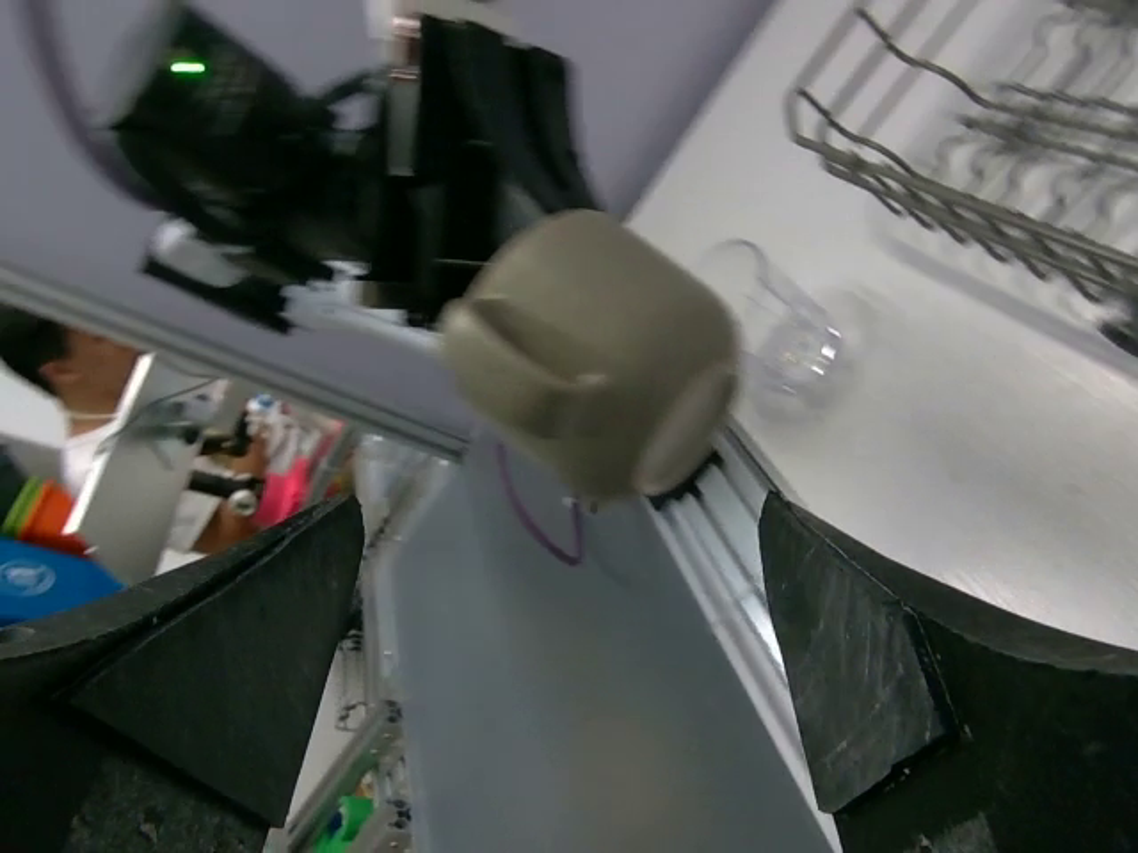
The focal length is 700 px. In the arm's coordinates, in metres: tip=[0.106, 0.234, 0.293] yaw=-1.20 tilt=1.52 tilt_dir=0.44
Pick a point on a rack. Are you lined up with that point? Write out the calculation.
Rack: at (1021, 169)
Spot straight below the gripper: (1117, 705)
Offset right in the picture: about 0.065 m (measured parallel to the ground, though from here the point appears left of the landing spot)
Offset up in the picture: about 0.288 m
Picture right, in the arm's axes = (cos(yaw), sin(yaw)) = (cos(-1.20), sin(-1.20)) = (0.362, -0.932)
Picture up, in the arm's axes = (-sin(yaw), cos(yaw)) = (0.932, 0.362)
Move = offset right * picture right + offset up * picture up = 0.065 * (0.362, -0.932) + 0.288 * (0.932, 0.362) = (0.292, 0.044) m
New position = tip + move = (0.106, 0.234) + (0.292, 0.044) = (0.398, 0.278) m
Distance to move = sqrt(0.292^2 + 0.044^2) = 0.295 m
Lined up (within 0.02 m)? 0.295 >= 0.02, so no
